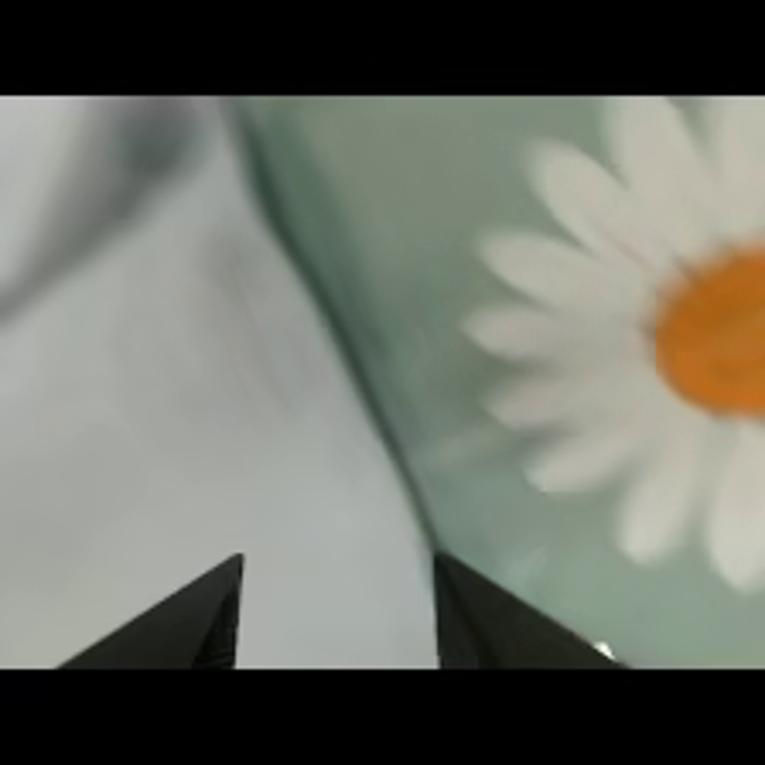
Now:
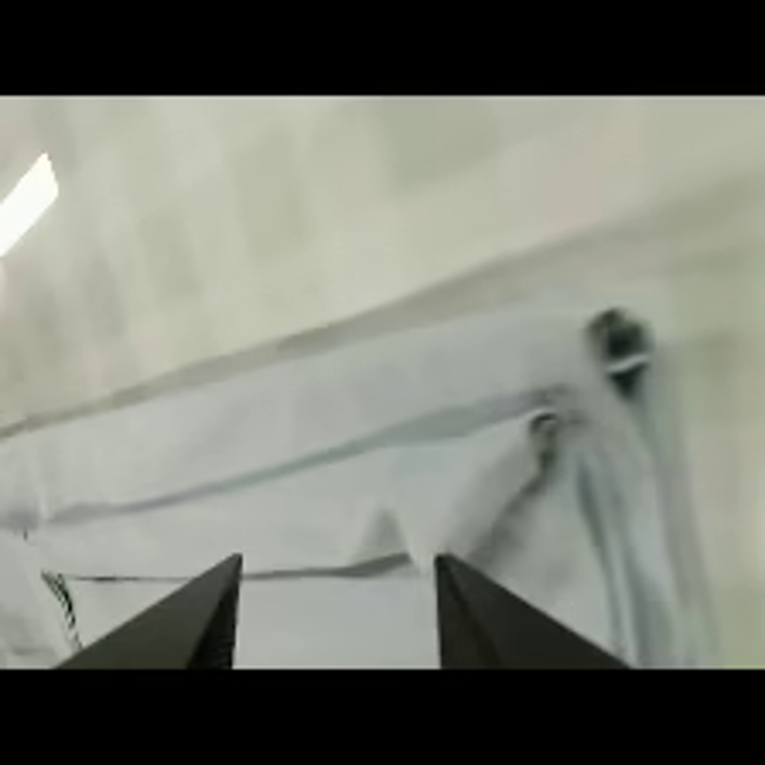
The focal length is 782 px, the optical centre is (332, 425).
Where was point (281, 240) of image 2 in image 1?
out of view
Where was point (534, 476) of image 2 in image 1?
out of view
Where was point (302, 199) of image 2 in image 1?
out of view
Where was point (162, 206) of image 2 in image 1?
out of view
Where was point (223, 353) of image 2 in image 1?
out of view
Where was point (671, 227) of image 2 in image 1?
out of view
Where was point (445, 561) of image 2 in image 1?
on the gripper
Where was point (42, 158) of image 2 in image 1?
out of view
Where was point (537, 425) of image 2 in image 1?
out of view
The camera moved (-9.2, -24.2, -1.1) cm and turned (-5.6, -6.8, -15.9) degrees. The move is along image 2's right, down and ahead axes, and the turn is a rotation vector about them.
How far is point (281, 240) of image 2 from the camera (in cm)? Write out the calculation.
Match in image 1: out of view, so can't triangulate
Depth by eye ~ 28.5 cm
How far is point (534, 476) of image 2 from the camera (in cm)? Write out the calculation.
Match in image 1: out of view, so can't triangulate
Depth by eye ~ 23.0 cm
